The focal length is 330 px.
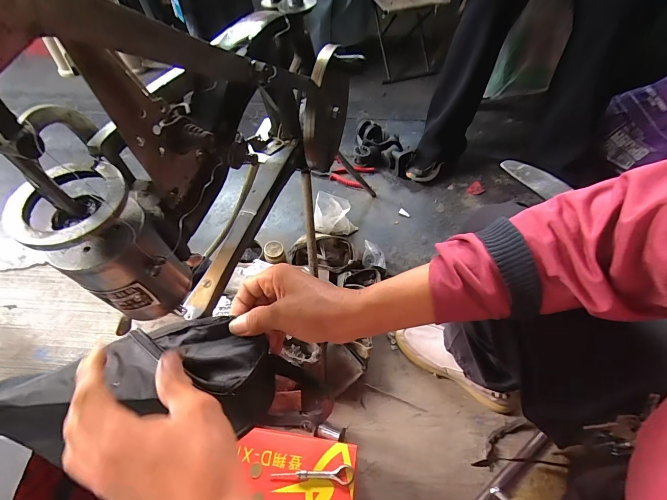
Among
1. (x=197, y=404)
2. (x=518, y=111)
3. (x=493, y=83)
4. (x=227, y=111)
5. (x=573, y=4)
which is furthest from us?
(x=518, y=111)

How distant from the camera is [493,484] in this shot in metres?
0.59

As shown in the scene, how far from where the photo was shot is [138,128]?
20.2cm

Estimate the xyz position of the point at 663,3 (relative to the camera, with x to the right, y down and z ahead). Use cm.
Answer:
(77.3, -57.7, 78.0)

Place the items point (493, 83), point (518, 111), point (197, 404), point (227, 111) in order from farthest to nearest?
point (518, 111)
point (493, 83)
point (227, 111)
point (197, 404)

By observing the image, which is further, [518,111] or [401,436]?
[518,111]

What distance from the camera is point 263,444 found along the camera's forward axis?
54.7cm

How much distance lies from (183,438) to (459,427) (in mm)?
609

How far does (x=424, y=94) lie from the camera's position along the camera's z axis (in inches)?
46.16

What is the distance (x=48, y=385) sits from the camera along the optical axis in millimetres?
358

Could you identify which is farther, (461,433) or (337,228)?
(337,228)

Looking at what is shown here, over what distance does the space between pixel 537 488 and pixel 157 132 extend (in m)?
0.56

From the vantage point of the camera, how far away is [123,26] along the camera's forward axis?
162mm

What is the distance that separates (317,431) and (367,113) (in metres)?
0.97

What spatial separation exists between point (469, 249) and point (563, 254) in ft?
0.24

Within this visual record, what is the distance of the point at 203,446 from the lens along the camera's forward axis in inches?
8.74

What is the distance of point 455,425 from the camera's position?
0.67 meters

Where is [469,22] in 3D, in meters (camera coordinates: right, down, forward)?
(0.308, -0.517, 0.755)

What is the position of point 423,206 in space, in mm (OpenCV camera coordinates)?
(263, -128, 974)

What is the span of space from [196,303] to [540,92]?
1.13 meters

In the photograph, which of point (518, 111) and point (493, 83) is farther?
point (518, 111)

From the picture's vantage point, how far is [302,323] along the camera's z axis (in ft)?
0.95

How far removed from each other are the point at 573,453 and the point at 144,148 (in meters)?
0.50
